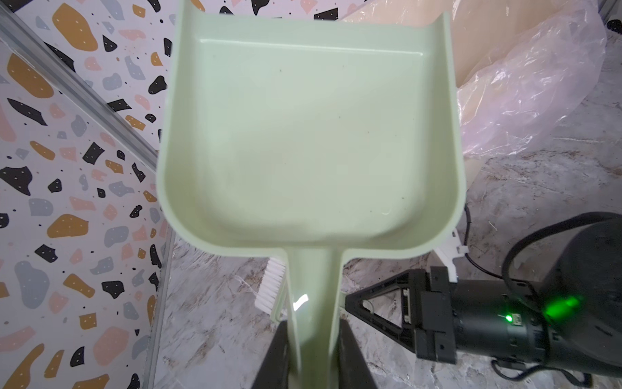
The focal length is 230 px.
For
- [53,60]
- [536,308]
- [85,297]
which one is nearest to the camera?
[536,308]

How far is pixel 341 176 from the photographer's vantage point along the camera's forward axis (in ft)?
0.374

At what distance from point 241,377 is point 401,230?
1.249 feet

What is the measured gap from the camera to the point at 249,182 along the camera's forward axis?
0.367 feet

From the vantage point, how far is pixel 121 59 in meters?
0.471

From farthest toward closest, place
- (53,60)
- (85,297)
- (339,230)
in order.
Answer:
(53,60) > (85,297) > (339,230)

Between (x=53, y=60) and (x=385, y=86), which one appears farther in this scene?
(x=53, y=60)

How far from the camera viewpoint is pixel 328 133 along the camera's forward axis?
11.7 centimetres

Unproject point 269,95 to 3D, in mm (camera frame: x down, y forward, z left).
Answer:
(-46, 118, 21)

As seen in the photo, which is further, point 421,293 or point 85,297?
point 85,297

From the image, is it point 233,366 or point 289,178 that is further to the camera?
point 233,366

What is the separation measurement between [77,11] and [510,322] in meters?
0.711

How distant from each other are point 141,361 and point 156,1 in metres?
0.631

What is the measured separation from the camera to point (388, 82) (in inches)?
4.73

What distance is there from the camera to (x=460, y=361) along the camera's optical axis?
29.8 cm

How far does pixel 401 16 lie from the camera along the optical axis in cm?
33.9

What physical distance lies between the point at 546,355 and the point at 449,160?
0.168m

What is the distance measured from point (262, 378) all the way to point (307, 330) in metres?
0.021

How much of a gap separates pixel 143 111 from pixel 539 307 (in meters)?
0.727

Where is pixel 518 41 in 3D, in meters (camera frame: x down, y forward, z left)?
(-0.121, 0.202, -0.176)

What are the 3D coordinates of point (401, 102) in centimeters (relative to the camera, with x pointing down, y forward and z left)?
(-4.3, 11.9, -4.6)

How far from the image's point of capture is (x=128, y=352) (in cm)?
42.0

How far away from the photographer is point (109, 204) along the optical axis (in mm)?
485
